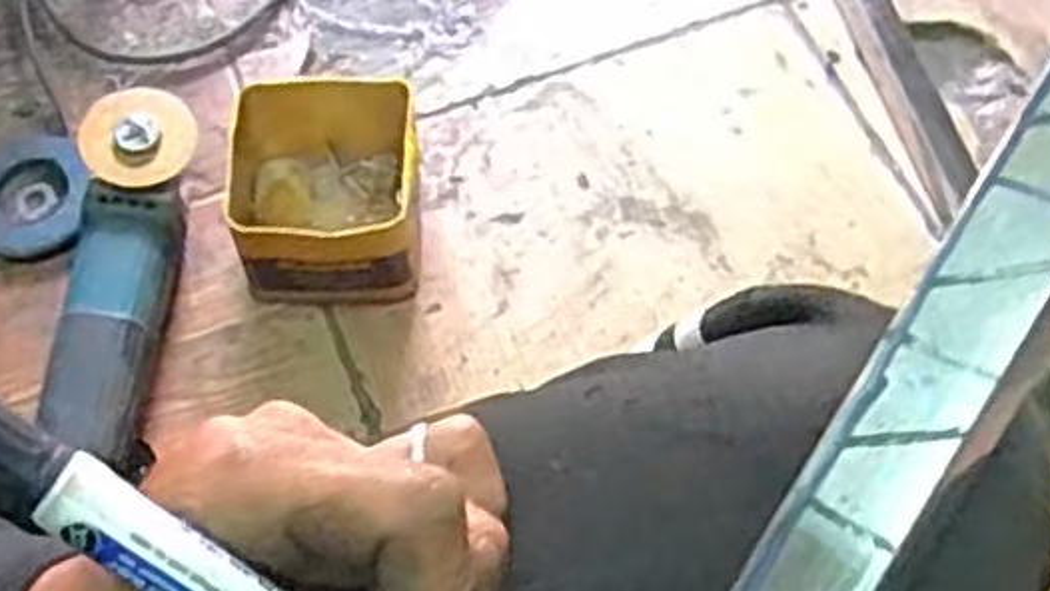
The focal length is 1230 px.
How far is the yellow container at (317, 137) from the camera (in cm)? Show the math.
Edges: (322, 77), (322, 303)
True size ≈ 15.0 cm
Size in the image = 303 - 77 = 226 px
Distance from the camera = focal length * true size / size in the image = 1230 * 15.0 / 226 = 81.6 cm
